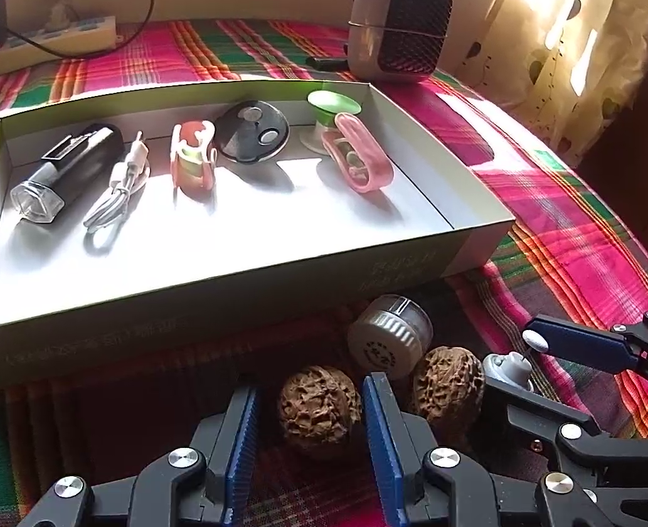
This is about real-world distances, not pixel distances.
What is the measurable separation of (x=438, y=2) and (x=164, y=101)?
0.298m

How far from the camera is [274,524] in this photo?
3.83 inches

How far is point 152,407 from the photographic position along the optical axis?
4.44 inches

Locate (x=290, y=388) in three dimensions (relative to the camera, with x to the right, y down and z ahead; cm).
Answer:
(-1.0, 3.8, 11.5)

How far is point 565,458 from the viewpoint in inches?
3.65

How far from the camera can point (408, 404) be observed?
127 millimetres

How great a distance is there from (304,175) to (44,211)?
5.51 inches

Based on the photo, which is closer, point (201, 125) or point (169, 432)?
point (169, 432)

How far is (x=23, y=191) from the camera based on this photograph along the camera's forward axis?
134 mm

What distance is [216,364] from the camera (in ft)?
0.424

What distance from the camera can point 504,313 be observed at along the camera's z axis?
0.183 metres

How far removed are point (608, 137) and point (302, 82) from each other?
0.813 m

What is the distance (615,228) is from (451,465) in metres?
0.360

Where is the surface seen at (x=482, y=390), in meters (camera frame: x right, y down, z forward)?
(0.057, 0.044, 0.125)

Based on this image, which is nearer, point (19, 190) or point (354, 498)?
point (354, 498)

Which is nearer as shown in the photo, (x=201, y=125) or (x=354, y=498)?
(x=354, y=498)

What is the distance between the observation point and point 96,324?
98 mm

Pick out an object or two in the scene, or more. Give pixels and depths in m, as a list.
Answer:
- walnut (320, 413): 0.107 m
